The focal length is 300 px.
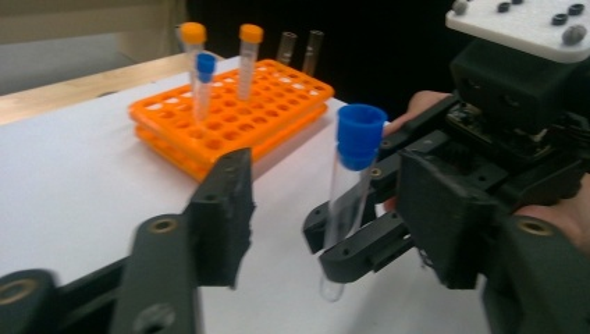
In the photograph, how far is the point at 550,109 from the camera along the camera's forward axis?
0.12m

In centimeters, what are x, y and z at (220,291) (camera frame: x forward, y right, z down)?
(22.5, -5.5, 9.3)

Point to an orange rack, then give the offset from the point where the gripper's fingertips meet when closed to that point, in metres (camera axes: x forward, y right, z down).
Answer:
(230, 113), offset (0.216, -0.079, -0.060)

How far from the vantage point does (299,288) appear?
0.24m

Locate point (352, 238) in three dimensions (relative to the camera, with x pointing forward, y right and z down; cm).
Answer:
(12.7, 2.5, 3.0)

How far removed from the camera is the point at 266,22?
125.0 cm

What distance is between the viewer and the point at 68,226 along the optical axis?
0.24 metres

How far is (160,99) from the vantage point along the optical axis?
32.3 cm

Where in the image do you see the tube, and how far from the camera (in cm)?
[348,188], 11.4 cm

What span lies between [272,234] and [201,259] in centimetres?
20.3

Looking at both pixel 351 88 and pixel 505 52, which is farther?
pixel 351 88

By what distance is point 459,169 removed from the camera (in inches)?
6.01

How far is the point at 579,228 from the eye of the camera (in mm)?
135

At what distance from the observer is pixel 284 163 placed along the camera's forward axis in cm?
35.7

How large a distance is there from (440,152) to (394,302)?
146 mm

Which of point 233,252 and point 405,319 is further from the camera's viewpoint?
point 405,319

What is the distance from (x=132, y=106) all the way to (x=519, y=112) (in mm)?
316

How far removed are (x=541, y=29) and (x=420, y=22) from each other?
2.900 ft

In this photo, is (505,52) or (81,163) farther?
(81,163)
